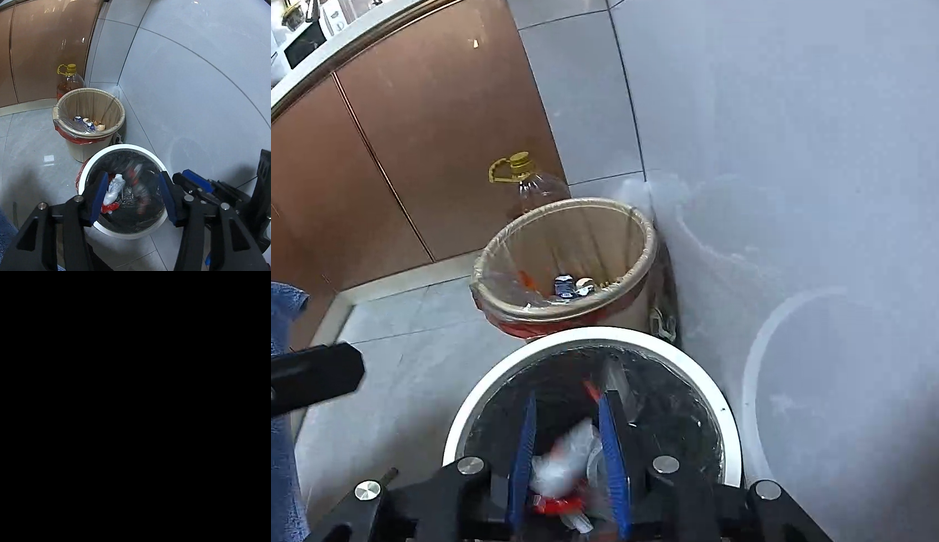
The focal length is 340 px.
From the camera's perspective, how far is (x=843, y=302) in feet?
0.32

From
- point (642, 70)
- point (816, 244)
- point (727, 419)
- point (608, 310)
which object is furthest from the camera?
point (608, 310)

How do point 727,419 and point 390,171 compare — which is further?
point 390,171

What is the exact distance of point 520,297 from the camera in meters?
0.44

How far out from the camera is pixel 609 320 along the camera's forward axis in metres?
0.44

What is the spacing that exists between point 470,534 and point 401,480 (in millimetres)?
704

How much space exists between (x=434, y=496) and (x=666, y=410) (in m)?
0.30

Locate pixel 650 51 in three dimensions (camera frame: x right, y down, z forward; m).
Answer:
(0.050, -0.217, 0.284)

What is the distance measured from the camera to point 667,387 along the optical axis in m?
0.30

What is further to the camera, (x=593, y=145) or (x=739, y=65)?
(x=593, y=145)

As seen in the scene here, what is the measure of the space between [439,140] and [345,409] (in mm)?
740

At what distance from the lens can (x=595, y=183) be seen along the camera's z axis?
2.021 ft

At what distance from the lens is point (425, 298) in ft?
3.07

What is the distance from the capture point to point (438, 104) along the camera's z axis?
62.5cm

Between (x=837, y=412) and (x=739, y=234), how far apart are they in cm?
12.2

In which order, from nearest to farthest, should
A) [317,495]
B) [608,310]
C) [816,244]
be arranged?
[816,244]
[608,310]
[317,495]

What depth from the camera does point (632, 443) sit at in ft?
0.28

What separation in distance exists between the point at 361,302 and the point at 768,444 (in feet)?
4.15

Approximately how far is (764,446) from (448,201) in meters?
0.83

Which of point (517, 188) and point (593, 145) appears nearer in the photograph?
point (593, 145)

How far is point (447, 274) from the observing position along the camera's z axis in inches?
37.34

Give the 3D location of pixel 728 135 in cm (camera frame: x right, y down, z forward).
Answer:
(7.0, -7.7, 17.2)

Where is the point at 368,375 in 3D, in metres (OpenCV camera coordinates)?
(-0.647, 0.275, 0.738)
